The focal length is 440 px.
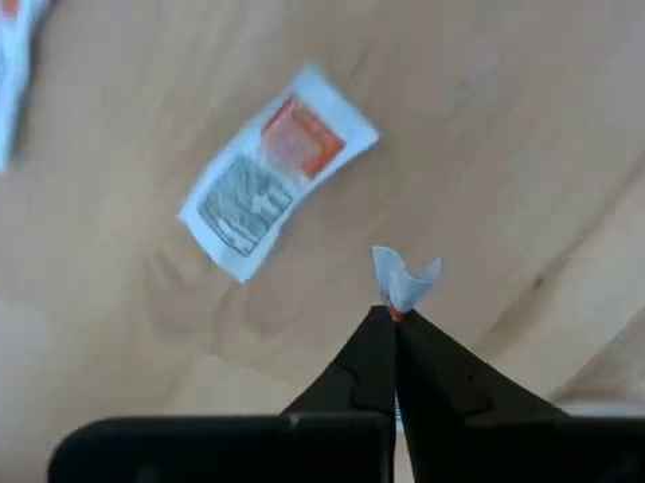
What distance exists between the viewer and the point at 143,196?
0.14m

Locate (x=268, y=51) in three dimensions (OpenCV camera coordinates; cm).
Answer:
(-1.4, -5.0, 11.5)

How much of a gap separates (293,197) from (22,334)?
0.11 m

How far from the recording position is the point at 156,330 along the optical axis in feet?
0.52

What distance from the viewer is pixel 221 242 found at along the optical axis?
137 mm

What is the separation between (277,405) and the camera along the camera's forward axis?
17.7 centimetres

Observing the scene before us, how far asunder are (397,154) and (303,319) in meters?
0.07

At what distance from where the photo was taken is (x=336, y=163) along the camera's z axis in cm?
12.8

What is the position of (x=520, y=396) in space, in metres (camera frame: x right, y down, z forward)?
(0.029, 0.023, 0.061)

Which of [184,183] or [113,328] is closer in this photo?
[184,183]

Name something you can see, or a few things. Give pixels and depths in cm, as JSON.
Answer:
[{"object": "reddish mark shows", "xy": [395, 307], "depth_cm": 10.3}]

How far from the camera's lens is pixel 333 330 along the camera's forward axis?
15.8cm

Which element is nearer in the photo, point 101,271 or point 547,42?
point 547,42

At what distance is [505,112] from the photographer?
4.79 inches

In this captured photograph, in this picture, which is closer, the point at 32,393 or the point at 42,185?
the point at 42,185

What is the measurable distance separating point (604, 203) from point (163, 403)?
17.9 cm

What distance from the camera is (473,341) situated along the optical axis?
0.16 metres

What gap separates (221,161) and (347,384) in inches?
3.28
